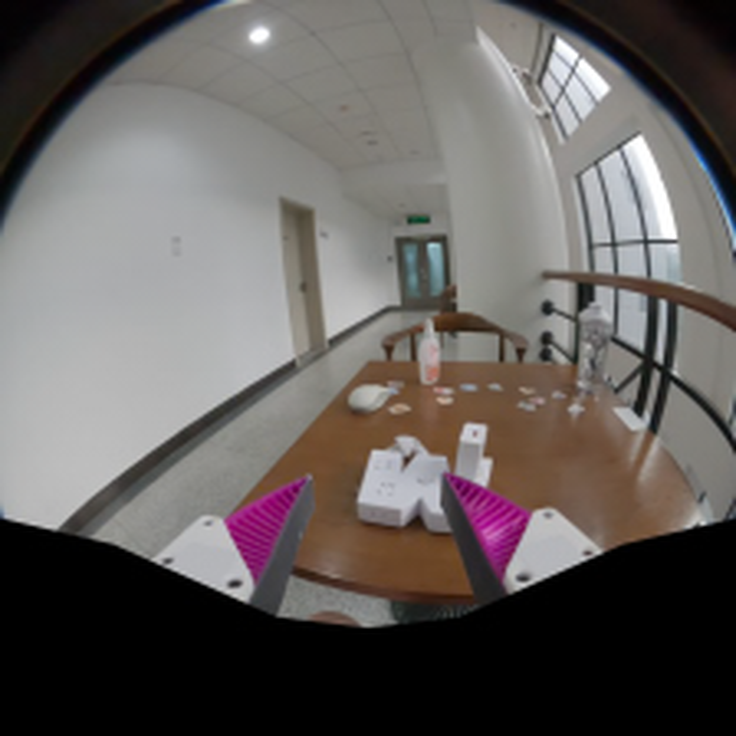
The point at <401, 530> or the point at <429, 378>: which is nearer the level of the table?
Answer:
the point at <401, 530>
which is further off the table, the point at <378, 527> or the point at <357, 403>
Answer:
the point at <357, 403>
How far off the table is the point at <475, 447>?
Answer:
79 mm
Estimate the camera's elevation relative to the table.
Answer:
257 mm
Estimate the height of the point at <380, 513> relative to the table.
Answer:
24 mm
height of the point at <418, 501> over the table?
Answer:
27 mm
